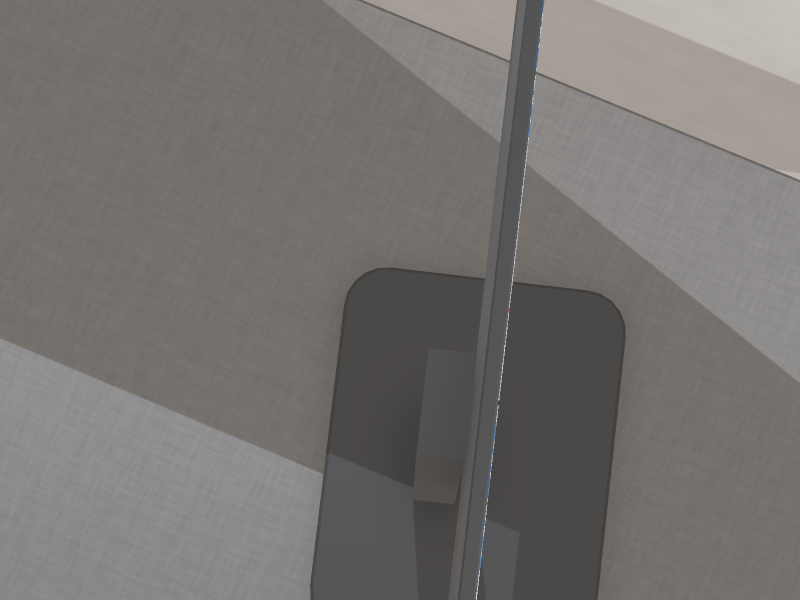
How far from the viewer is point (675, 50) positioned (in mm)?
2288

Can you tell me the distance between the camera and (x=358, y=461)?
1887 millimetres

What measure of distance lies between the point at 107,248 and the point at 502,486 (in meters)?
0.278

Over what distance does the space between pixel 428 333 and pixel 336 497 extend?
0.113m

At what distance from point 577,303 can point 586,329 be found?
0.017 m

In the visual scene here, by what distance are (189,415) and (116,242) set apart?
11.4cm

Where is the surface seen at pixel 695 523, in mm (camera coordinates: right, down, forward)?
(176, 133, 1892)

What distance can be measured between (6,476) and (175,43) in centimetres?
28.2

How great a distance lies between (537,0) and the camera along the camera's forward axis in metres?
1.445

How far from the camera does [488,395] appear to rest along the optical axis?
4.652 ft

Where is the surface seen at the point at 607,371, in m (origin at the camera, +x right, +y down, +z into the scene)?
(0.124, 0.043, 1.895)

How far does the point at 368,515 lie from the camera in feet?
6.174

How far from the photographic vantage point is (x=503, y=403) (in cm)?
189.2

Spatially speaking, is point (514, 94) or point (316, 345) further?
point (316, 345)

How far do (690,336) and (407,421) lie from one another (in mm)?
179

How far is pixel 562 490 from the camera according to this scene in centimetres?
188.4

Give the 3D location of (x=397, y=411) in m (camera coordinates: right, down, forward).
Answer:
(-0.001, 0.066, 1.891)

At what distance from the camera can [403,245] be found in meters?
1.916

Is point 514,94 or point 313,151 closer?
point 514,94

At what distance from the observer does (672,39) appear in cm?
226.2
